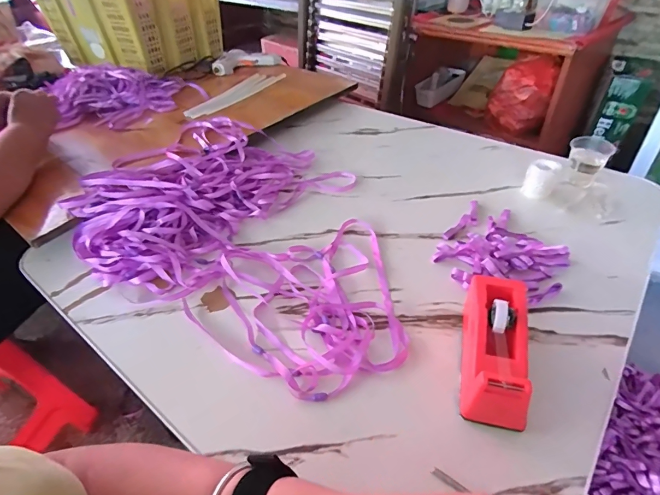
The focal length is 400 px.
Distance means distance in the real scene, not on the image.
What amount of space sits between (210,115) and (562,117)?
128.3 cm

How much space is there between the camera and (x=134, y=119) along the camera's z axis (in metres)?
0.989

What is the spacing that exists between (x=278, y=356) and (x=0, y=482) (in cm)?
27.7

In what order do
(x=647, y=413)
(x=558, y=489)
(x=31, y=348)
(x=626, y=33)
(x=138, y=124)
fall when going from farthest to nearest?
1. (x=626, y=33)
2. (x=31, y=348)
3. (x=138, y=124)
4. (x=647, y=413)
5. (x=558, y=489)

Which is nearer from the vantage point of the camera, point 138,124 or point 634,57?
point 138,124

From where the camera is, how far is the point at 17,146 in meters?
0.738

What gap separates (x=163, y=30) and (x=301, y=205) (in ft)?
2.668

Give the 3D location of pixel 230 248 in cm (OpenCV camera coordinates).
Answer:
(-15.5, 0.1, 62.1)

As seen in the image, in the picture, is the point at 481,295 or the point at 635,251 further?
the point at 635,251

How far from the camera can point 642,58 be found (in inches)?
62.57

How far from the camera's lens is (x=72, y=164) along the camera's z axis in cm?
78.3

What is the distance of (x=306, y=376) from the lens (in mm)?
443

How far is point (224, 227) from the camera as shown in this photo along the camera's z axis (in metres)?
0.669

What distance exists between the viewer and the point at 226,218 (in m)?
0.669

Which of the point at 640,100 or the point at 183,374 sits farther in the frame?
the point at 640,100

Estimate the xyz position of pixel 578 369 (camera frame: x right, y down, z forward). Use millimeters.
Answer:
(278, 136, 443)

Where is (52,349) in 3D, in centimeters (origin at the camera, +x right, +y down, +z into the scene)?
(-103.0, 38.0, 147.3)

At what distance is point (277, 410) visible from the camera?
0.423 m

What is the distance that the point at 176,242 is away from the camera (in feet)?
2.020

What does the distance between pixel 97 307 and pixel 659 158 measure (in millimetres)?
1698

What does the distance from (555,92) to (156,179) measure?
4.314ft

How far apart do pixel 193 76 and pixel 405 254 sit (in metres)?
0.937

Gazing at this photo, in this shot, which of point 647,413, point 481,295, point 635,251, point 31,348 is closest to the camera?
point 481,295
